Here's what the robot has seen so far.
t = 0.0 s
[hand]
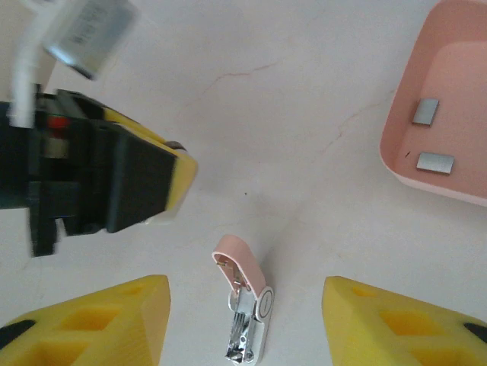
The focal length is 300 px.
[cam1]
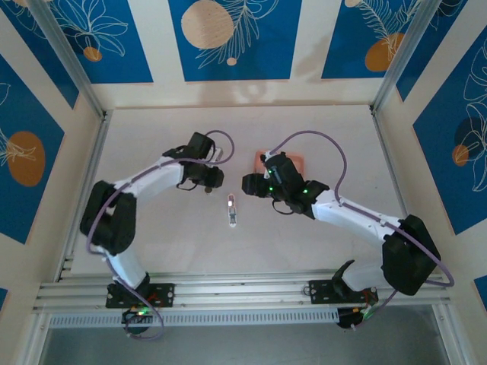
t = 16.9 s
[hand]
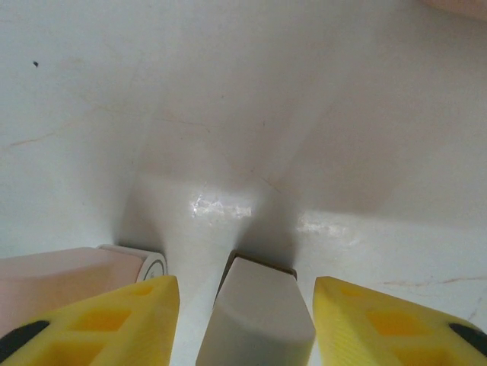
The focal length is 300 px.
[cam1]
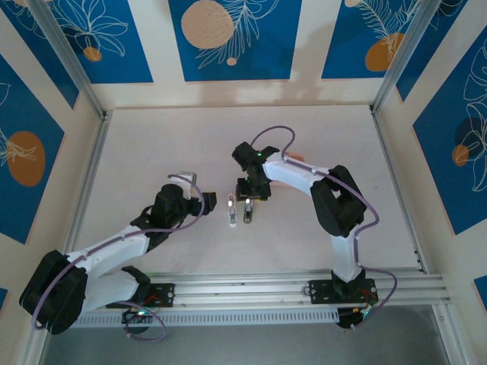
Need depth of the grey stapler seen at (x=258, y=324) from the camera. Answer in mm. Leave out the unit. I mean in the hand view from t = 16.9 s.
67

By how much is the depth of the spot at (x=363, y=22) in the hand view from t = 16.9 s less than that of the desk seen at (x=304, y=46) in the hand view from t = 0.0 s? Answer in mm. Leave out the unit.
205

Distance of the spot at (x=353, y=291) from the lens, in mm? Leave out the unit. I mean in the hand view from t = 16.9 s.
80

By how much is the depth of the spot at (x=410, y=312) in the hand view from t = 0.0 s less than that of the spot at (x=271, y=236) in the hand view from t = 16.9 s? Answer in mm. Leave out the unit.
52

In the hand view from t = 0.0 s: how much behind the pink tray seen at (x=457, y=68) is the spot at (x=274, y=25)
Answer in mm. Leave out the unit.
100

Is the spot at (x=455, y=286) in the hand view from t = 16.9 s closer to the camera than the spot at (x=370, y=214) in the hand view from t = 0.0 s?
yes

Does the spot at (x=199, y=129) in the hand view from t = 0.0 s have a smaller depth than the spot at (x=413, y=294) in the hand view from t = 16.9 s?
no

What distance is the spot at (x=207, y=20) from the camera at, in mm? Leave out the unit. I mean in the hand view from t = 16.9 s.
94

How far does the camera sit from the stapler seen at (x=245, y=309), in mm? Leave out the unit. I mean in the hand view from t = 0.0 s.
227

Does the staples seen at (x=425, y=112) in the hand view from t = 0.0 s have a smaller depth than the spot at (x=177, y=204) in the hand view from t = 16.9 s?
no

